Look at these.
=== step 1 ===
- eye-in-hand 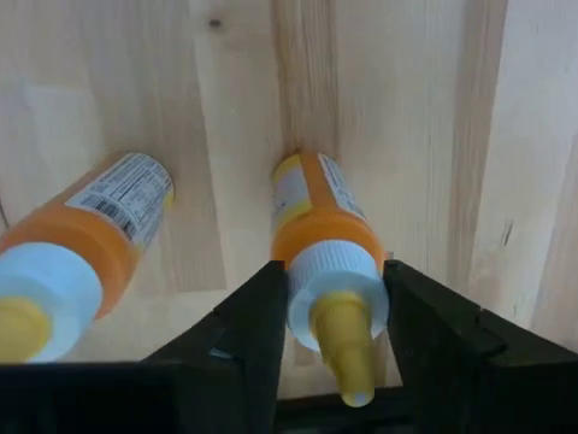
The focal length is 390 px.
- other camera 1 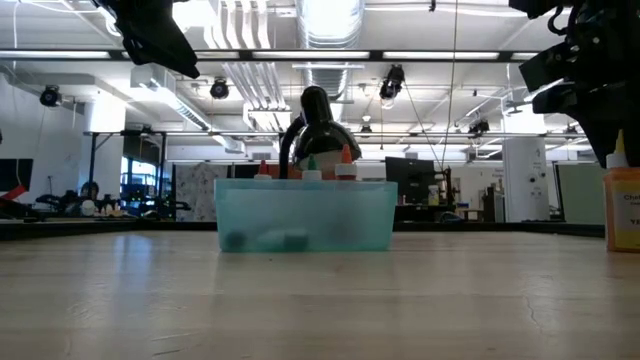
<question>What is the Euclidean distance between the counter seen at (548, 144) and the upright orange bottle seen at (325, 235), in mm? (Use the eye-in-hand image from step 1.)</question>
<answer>144 mm</answer>
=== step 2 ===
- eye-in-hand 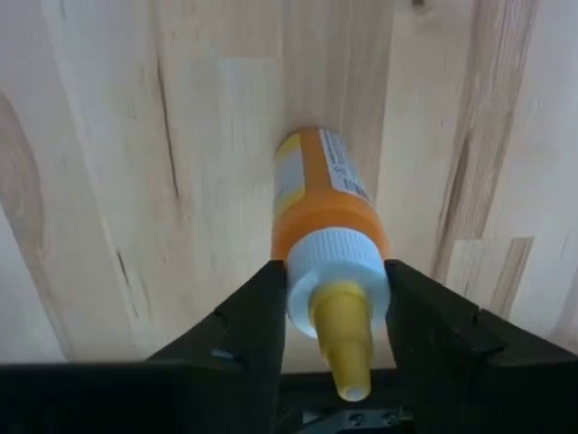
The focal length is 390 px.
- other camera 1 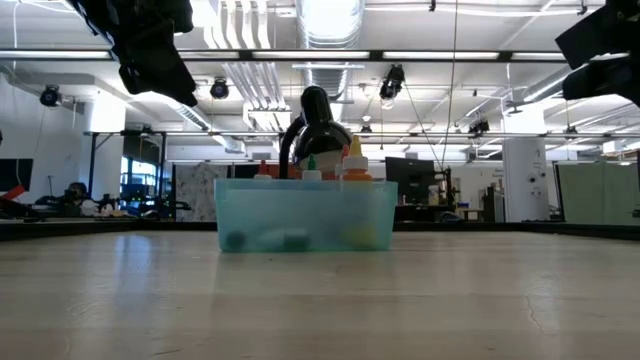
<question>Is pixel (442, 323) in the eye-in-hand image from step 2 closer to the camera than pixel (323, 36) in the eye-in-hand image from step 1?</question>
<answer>Yes</answer>
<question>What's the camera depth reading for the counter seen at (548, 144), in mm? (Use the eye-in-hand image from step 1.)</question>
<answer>184 mm</answer>
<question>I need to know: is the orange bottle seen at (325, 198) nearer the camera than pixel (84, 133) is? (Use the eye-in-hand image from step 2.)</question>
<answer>Yes</answer>
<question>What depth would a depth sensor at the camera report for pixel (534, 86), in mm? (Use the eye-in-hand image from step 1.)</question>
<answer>173 mm</answer>
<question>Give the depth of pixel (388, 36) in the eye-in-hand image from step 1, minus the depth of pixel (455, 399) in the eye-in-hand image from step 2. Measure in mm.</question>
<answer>92 mm</answer>
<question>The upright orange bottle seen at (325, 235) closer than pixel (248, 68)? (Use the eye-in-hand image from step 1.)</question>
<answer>Yes</answer>
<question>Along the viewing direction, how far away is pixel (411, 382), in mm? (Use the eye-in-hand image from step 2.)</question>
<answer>91 mm</answer>
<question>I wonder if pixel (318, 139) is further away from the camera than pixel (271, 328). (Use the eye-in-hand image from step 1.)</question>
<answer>Yes</answer>
